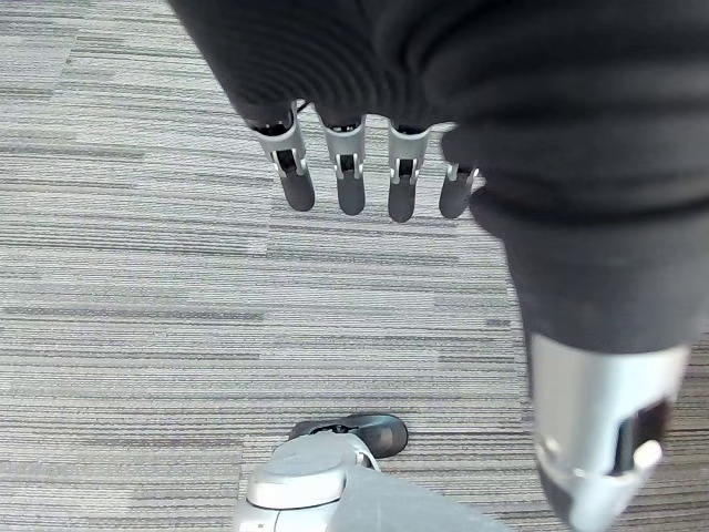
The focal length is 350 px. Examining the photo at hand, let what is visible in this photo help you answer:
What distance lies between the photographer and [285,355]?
513mm

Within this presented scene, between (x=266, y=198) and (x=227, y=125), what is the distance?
0.490ft

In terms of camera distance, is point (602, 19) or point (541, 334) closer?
point (602, 19)

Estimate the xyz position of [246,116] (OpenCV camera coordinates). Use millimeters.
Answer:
(-34, -50, 103)

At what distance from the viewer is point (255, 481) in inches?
8.96

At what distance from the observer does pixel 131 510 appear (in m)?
0.456

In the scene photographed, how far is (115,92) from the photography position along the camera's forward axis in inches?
23.25

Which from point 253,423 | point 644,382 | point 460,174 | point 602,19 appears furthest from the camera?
point 253,423

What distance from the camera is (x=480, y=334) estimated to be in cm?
54.1

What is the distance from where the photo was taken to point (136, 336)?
50.3cm

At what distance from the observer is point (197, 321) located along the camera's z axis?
51.5 cm

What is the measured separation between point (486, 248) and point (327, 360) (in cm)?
32.1

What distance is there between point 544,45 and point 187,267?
22.29 inches

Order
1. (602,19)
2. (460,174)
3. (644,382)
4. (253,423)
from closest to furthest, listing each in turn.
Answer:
(602,19)
(644,382)
(460,174)
(253,423)

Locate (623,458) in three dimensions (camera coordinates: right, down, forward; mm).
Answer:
(54, 36, 73)

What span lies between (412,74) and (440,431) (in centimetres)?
50.4

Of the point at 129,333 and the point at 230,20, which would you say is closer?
the point at 230,20

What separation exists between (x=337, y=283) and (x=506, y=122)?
1.637 ft

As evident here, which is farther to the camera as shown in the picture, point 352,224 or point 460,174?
point 352,224

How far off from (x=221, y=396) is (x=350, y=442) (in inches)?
9.71

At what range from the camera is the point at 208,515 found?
457 mm

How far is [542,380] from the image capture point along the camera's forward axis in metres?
0.073

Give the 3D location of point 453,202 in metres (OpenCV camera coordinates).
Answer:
(0.044, -0.040, 0.165)
